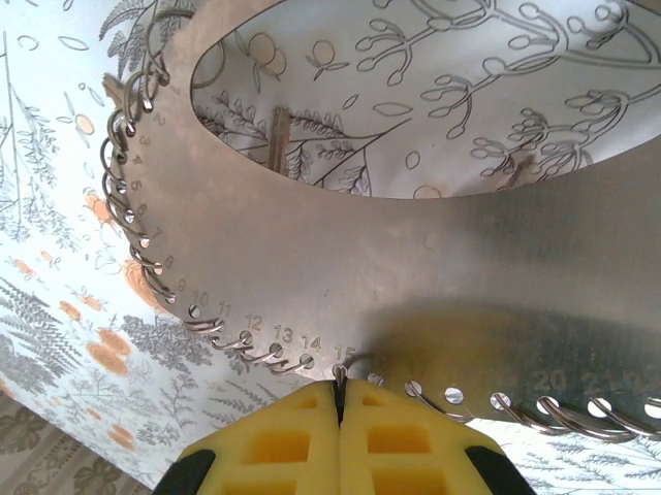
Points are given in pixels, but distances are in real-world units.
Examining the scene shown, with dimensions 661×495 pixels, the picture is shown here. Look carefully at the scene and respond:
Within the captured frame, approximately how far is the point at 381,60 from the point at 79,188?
17.0 centimetres

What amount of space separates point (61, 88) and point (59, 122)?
0.019 m

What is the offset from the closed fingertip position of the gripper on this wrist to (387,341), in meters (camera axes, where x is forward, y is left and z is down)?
(0.014, -0.013, -0.010)

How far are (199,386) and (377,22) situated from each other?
272 millimetres

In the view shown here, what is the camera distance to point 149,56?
0.442 feet

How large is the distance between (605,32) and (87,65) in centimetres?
16.9

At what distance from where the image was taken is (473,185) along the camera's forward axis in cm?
12.4

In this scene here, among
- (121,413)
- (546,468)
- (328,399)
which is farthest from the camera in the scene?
(121,413)

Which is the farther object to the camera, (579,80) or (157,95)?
(157,95)

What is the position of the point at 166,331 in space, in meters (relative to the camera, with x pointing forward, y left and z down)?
(0.261, 0.109, 0.055)

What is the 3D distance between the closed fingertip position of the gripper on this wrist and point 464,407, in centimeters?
3.2

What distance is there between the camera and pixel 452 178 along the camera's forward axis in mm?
126

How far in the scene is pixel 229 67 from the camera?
0.131m

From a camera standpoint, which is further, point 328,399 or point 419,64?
point 419,64

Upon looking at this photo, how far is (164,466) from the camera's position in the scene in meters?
0.479

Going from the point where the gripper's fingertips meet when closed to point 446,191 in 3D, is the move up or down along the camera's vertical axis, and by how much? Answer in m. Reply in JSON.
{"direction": "up", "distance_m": 0.054}

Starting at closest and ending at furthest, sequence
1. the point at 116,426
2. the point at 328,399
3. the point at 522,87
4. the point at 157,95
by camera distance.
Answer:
the point at 328,399, the point at 522,87, the point at 157,95, the point at 116,426

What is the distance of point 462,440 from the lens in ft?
0.209

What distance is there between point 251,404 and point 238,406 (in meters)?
0.017

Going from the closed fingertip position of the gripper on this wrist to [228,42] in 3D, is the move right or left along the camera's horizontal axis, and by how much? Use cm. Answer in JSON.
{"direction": "left", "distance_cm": 3.4}

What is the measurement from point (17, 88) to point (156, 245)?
0.382 feet

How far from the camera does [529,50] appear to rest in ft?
0.322

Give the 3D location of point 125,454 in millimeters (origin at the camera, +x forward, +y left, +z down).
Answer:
(516, 269, 268)

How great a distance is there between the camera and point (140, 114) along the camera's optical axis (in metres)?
0.129

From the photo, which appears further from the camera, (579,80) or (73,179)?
(73,179)

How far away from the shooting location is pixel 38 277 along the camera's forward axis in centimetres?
28.5

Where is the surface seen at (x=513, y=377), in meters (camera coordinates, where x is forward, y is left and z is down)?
(0.094, -0.042, 0.031)
